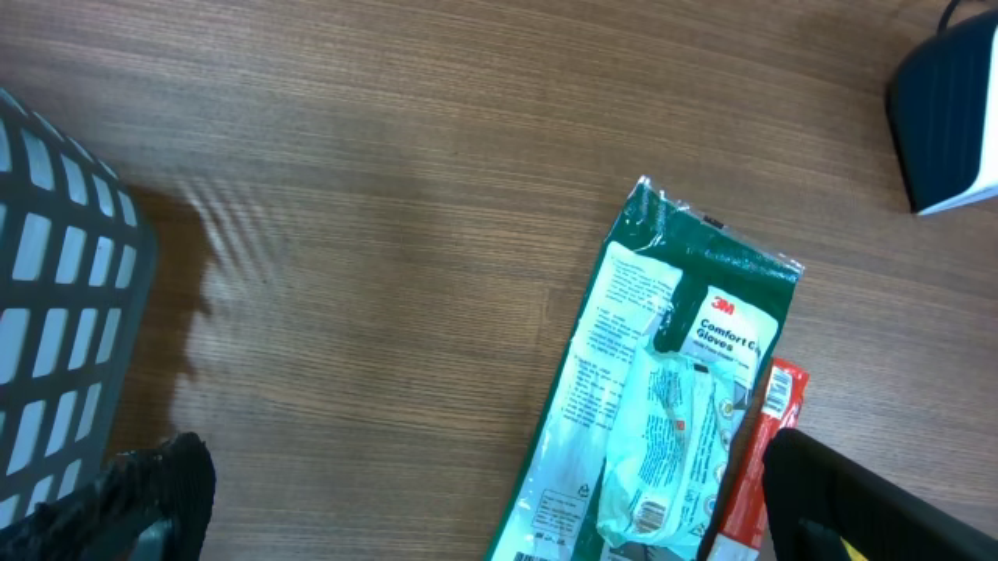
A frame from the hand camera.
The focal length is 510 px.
1. If the image were flipped top to bottom before planning, on which side, right or left, would the grey slatted basket seen at (78,239) appear?
left
2. Which side of the image, right or left, is farther from the grey slatted basket seen at (78,239)?
right
3. If this photo were printed and then turned round through a full circle, which side would the package seen at (688,282) be on, right or left?
right
